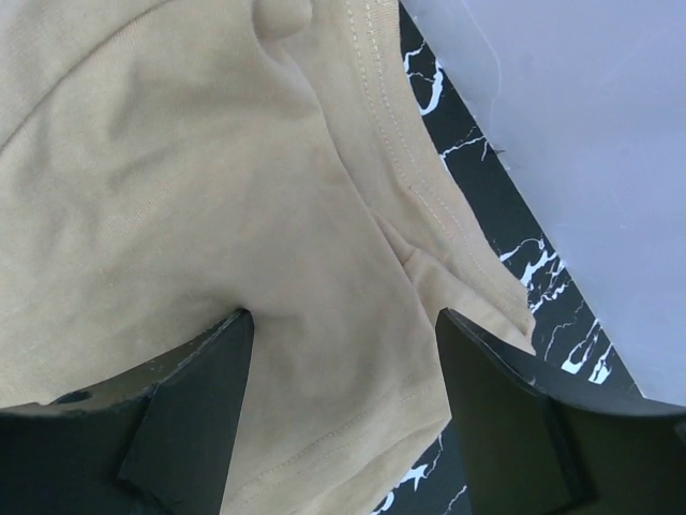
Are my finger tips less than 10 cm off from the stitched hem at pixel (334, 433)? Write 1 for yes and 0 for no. 1
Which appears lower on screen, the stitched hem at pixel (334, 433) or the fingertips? the stitched hem at pixel (334, 433)
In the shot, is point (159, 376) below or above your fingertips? below
